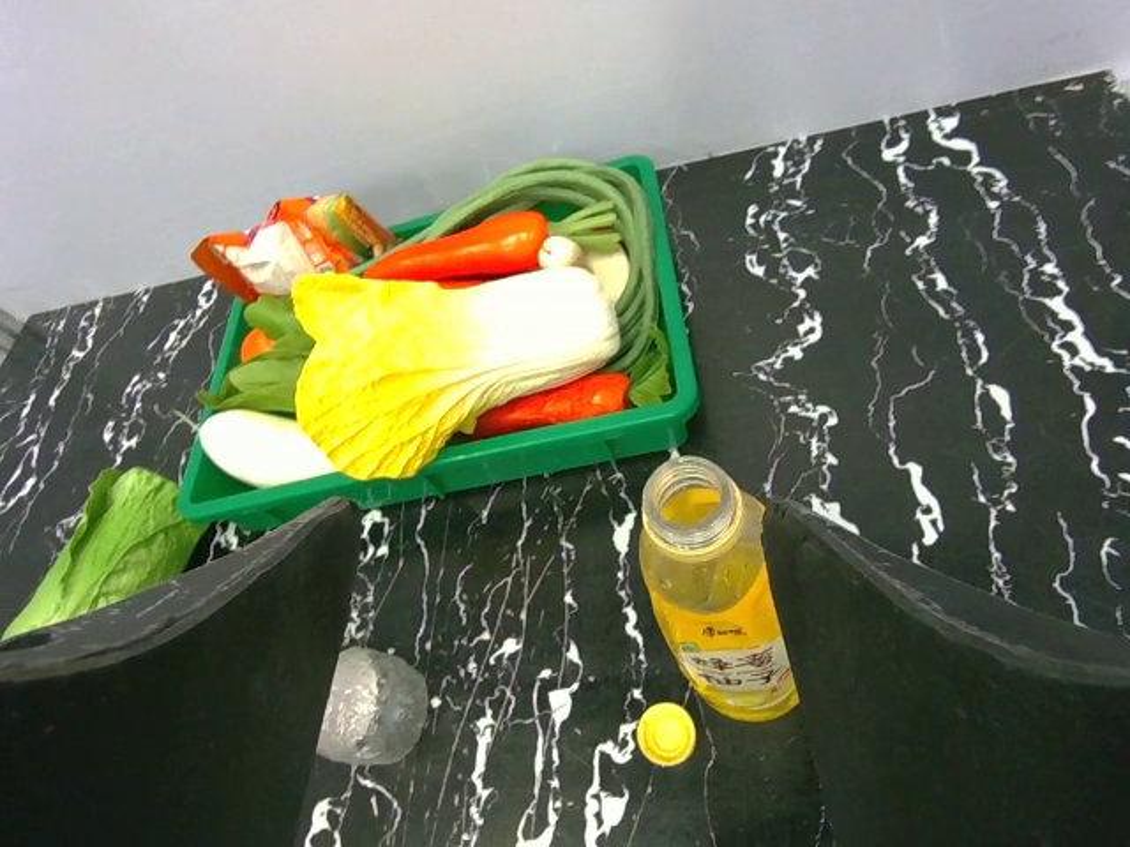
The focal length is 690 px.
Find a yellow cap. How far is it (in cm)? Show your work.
Location: (664, 733)
Edges: (666, 703), (666, 764)
Apparent size = 764 − 703 = 61 px
Physical size ≈ 3.1 cm
Distance = focal length × physical size / apparent size = 690 × 3.1 / 61 = 35.1 cm
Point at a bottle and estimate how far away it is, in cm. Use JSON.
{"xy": [375, 715], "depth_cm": 36.8}
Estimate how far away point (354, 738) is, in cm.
36.7
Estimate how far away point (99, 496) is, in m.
0.49
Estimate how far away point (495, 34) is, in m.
0.52
